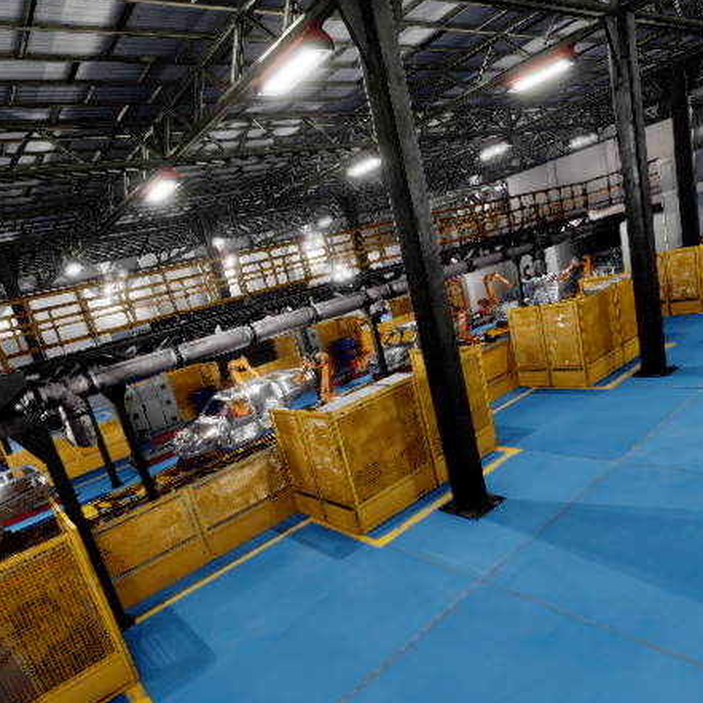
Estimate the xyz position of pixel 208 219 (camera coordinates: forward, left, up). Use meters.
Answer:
(21.94, 6.06, 5.39)

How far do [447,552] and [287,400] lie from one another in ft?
28.9

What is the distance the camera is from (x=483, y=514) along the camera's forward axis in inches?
326

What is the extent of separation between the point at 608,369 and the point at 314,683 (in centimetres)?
1179

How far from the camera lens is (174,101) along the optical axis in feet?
40.4

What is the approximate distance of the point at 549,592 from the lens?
20.0 feet

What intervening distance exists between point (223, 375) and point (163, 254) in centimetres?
1170

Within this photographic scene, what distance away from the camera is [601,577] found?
6.15 meters

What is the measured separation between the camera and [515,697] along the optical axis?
4704 millimetres

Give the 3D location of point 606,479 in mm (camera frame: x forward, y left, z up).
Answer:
(8538, -4250, -2180)

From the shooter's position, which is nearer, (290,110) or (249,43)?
(249,43)

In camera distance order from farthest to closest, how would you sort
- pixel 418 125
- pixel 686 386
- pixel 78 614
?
pixel 418 125 → pixel 686 386 → pixel 78 614

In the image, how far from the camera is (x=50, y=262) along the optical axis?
2753 centimetres

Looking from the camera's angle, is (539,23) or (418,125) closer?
(539,23)

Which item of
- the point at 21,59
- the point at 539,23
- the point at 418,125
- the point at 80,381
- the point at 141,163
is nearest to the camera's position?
the point at 21,59

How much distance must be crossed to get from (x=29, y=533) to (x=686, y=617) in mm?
13556

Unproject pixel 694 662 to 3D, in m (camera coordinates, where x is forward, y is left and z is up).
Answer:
(4.70, -3.27, -2.98)

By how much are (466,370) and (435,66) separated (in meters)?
9.88

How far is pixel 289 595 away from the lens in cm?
723

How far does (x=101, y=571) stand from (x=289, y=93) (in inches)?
493

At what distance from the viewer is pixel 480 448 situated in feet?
34.8

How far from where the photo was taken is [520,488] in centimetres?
889

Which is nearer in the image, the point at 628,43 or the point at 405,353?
the point at 628,43
